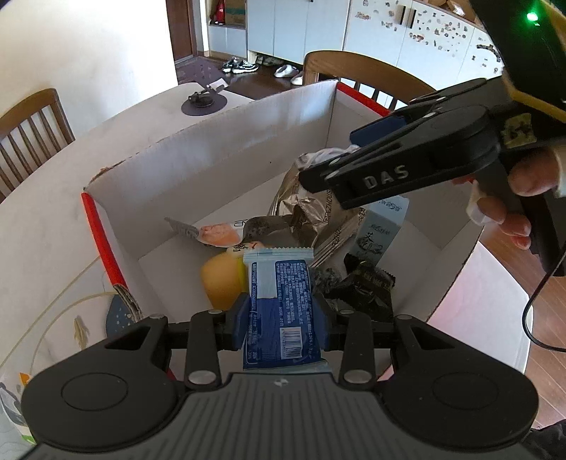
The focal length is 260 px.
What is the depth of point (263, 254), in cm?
17.4
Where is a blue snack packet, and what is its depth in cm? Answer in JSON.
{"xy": [279, 283], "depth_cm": 15.8}
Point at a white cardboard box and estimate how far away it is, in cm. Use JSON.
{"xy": [226, 149], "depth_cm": 23.4}
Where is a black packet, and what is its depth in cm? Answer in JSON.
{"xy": [364, 287], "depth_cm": 19.7}
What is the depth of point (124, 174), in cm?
17.6
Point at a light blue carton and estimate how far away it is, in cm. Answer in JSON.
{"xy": [384, 226], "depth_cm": 20.4}
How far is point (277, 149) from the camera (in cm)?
28.0
